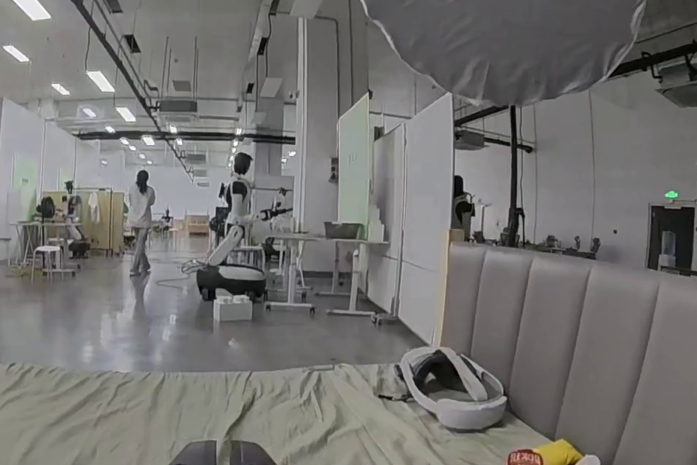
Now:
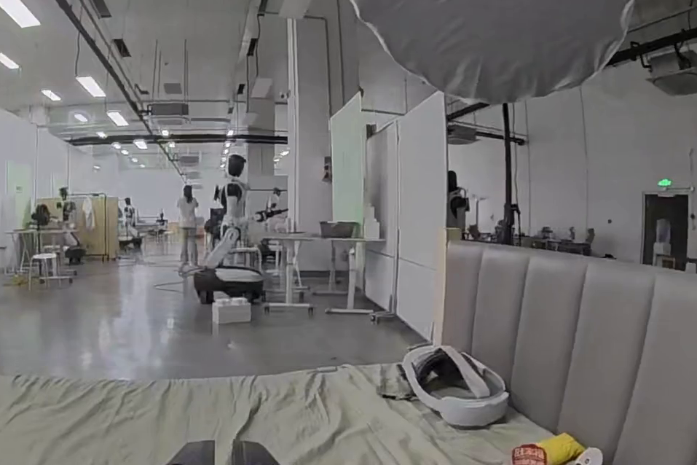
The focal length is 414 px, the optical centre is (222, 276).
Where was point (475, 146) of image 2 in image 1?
[483, 153]
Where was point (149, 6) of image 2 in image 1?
[161, 2]
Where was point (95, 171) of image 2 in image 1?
[101, 166]
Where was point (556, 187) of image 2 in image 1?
[562, 196]
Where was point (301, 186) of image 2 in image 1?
[307, 187]
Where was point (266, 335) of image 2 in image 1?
[266, 334]
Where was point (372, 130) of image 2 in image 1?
[380, 132]
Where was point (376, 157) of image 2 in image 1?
[382, 159]
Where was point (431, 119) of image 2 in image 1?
[439, 121]
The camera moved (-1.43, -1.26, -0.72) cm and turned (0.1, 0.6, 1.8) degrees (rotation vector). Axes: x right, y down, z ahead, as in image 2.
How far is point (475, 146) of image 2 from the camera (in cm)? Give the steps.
Same point in image 1: (483, 153)
Lens distortion: too large to triangulate
Depth by eye ≈ 747.2 cm
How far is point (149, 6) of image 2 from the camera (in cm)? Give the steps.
Same point in image 1: (161, 2)
Lens distortion: too large to triangulate
Depth by eye ≈ 604.5 cm
